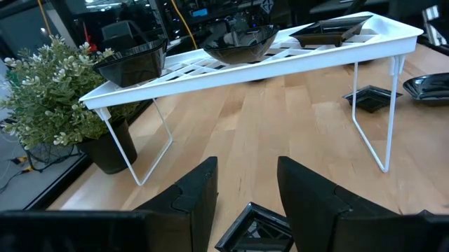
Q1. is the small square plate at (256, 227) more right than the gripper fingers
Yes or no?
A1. yes

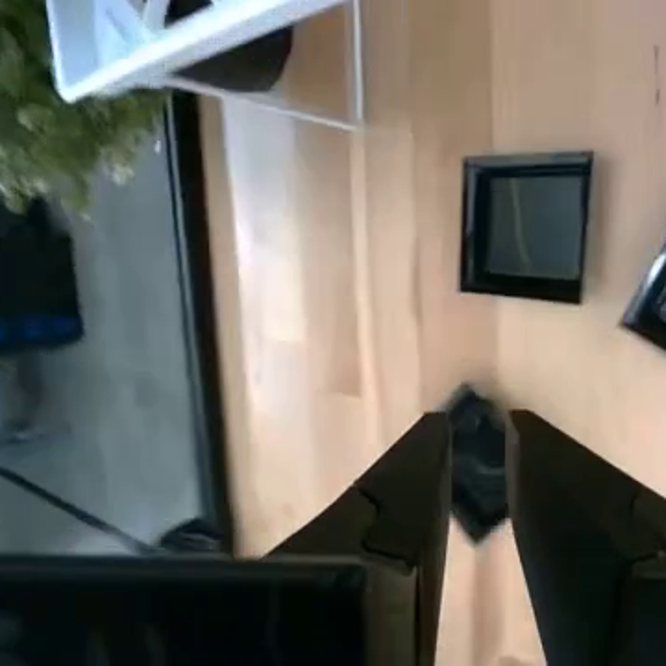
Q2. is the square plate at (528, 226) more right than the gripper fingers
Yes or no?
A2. yes

